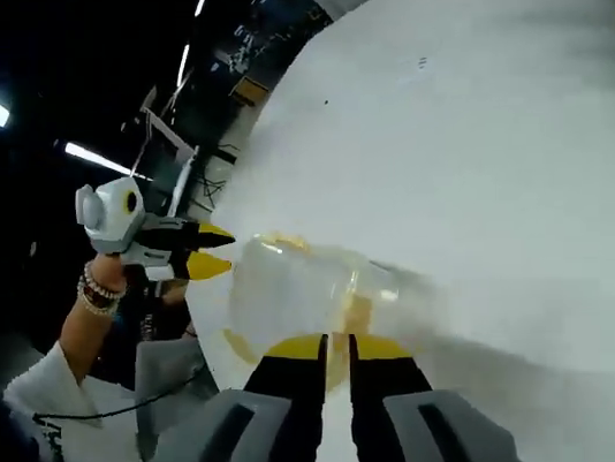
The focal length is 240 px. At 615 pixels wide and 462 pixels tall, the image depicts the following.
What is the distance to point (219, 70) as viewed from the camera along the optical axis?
4.646 m

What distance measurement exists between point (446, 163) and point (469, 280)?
0.111m

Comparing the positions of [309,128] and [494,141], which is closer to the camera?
[494,141]

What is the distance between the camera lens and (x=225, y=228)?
0.624 meters

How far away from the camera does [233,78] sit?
15.753 ft

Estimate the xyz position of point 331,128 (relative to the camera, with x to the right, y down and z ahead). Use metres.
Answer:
(0.037, -0.170, 0.378)

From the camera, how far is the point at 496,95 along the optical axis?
6.22 inches

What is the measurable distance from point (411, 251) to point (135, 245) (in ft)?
0.962

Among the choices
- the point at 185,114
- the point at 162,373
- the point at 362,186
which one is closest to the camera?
the point at 362,186

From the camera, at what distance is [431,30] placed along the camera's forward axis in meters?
0.262

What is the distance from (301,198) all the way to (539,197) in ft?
1.014

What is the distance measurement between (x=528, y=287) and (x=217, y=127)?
6263mm

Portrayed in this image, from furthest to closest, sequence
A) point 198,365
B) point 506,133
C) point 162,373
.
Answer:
point 198,365, point 162,373, point 506,133

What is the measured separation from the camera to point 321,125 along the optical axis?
0.411 metres

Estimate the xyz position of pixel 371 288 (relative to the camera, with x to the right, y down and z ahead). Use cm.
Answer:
(5.7, 5.3, 21.1)

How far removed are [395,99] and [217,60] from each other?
20.318 ft

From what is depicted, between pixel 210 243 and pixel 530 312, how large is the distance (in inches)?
13.24

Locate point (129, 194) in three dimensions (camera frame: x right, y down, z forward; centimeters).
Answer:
(-20.3, -4.0, 21.9)

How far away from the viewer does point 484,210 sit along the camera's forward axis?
15.2 cm

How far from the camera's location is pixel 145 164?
5058 millimetres

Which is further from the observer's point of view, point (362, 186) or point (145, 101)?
point (145, 101)

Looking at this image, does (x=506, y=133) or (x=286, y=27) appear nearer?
(x=506, y=133)

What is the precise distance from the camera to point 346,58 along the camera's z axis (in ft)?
1.517
